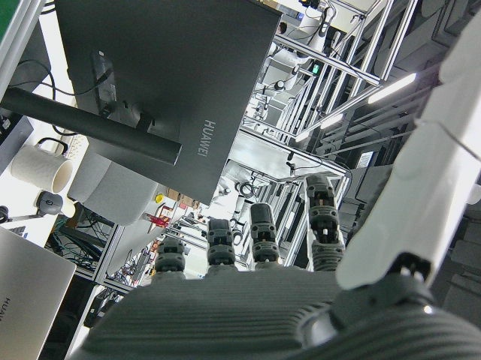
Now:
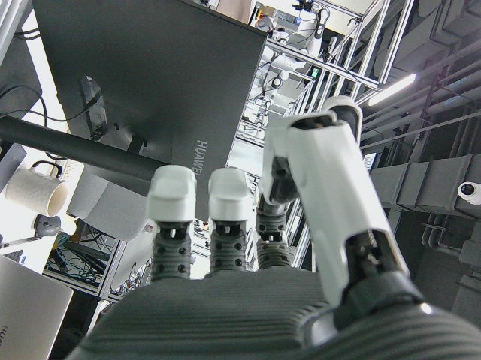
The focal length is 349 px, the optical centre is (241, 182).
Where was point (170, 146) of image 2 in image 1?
[178, 125]
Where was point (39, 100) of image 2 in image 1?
[48, 75]
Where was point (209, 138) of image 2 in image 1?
[217, 118]
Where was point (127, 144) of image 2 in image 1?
[135, 122]
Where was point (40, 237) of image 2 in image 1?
[42, 215]
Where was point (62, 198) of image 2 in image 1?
[66, 175]
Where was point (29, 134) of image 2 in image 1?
[38, 106]
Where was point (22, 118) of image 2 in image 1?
[32, 90]
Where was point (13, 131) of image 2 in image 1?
[22, 103]
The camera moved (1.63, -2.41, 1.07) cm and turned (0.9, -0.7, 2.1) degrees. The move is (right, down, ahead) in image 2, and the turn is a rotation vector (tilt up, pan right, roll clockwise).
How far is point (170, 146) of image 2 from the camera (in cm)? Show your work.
In image 1: (178, 125)
Lens distortion: small
Without the rotation = (178, 125) rotated by (-0.9, 0.7, -2.1) degrees = (181, 133)
Parallax in y = 133 − 146 = -13 px
Pixels from centre = 133 − 182 = -49 px
Depth = (focal length × move down − pixels from centre × move ahead) ÷ parallax = (349 × (-2.41) − (-49) × 1.07) ÷ (-13) = (-841.09 − (-52.43)) ÷ (-13) = -788.66 ÷ (-13) = 60.7 cm
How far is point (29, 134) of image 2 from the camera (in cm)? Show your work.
In image 1: (38, 106)
Lens distortion: small
Without the rotation = (38, 106) rotated by (-0.9, 0.7, -2.1) degrees = (42, 120)
Parallax in y = 120 − 134 = -14 px
Pixels from centre = 120 − 182 = -62 px
Depth = (focal length × move down − pixels from centre × move ahead) ÷ parallax = (349 × (-2.41) − (-62) × 1.07) ÷ (-14) = (-841.09 − (-66.34)) ÷ (-14) = -774.75 ÷ (-14) = 55.3 cm
